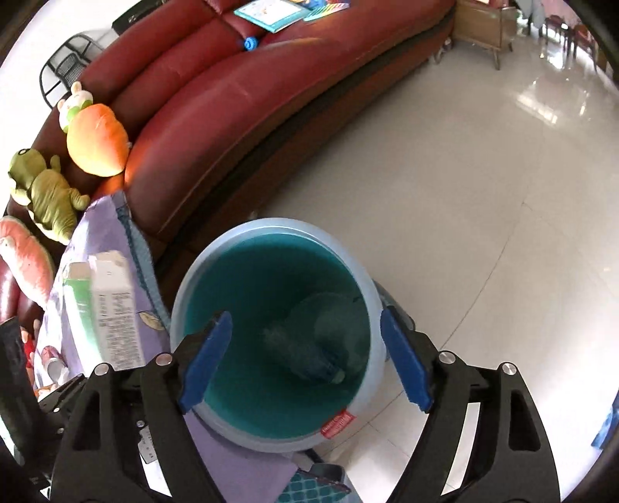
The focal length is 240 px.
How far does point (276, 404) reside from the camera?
0.838ft

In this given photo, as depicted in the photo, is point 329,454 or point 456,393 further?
point 329,454

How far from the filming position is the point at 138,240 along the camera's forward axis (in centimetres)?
41.3

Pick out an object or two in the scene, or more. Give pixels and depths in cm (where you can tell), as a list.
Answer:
- carrot plush [96,139]
- dark red leather sofa [240,104]: 45.5 cm
- purple cloth [104,231]: 34.3 cm
- plastic bottle [305,355]
- frog plush [46,193]
- light blue trash bin [193,271]: 25.3 cm

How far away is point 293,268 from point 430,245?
1.481ft

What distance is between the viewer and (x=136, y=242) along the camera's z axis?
40.6cm

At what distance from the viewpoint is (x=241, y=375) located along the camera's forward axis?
0.280 metres

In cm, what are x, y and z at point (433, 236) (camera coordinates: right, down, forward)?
(35.3, -3.8, 59.7)

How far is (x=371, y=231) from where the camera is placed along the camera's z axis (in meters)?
0.667

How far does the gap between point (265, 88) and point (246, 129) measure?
11.6cm

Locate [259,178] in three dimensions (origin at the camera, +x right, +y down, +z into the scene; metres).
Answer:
(-0.130, -0.197, 0.628)

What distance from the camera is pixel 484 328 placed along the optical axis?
1.498 feet

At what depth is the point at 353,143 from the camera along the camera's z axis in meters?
0.811

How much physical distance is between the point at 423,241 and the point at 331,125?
44.7 centimetres

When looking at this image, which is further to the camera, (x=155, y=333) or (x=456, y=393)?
(x=155, y=333)

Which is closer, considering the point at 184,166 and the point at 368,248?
the point at 184,166

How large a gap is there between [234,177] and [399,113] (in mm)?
711

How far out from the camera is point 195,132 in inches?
17.80
